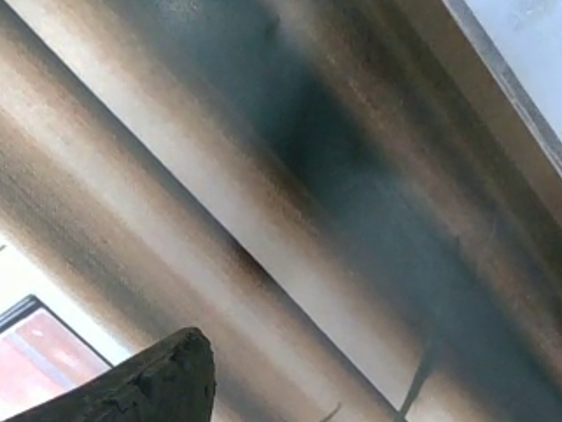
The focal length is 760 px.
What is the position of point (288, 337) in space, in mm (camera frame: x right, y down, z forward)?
(2, 27, 162)

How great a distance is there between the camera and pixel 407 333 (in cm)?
15.2

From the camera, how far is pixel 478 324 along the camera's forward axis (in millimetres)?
146

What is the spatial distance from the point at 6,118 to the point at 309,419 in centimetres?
8.9

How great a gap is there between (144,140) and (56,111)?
1.7 centimetres

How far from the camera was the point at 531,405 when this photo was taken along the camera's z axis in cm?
15.3

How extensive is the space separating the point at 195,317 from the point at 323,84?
0.06 metres

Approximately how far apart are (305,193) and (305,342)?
1.44 inches

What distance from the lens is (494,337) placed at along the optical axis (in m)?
0.15

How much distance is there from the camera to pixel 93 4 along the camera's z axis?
135 mm

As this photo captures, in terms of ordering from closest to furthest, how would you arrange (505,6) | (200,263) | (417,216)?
(505,6) → (417,216) → (200,263)

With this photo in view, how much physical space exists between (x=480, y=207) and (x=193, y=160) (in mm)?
54

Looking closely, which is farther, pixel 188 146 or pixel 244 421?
pixel 244 421

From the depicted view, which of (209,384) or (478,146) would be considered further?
(209,384)

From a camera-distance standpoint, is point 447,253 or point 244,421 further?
point 244,421

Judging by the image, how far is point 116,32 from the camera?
13.6 centimetres

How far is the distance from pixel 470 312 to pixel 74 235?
0.08m

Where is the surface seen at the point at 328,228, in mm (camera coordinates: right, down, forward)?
(9, 3, 145)

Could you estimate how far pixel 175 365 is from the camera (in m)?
0.13

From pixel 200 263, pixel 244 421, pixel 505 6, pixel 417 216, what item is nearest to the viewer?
pixel 505 6

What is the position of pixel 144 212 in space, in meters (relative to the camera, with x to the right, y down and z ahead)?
(-0.026, 0.001, 0.155)

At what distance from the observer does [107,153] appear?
0.493 ft

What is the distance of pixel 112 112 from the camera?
0.476 feet
